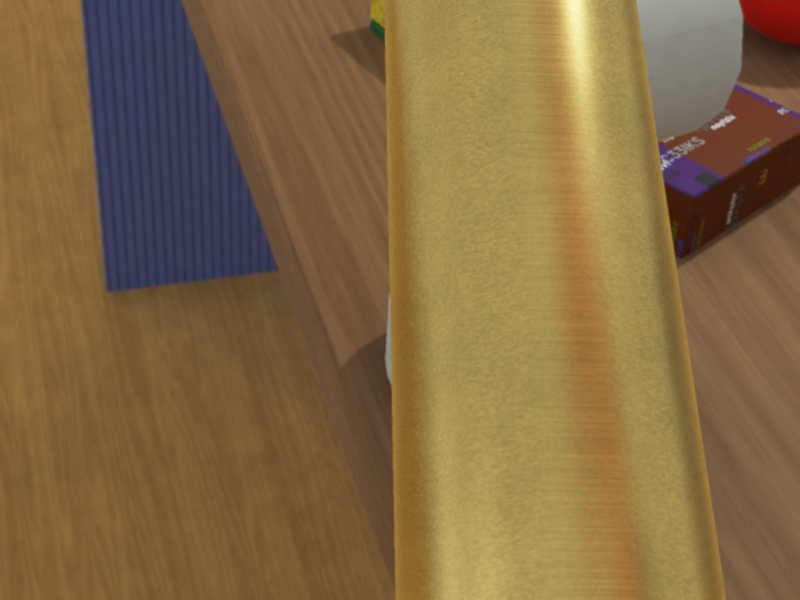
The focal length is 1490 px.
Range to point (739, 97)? 0.637m
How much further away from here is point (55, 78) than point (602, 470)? 1.757m
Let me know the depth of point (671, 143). 0.604m
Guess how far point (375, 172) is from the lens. 0.631m
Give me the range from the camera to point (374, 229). 0.598m
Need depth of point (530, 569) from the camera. 0.230m
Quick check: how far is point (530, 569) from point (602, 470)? 0.021m
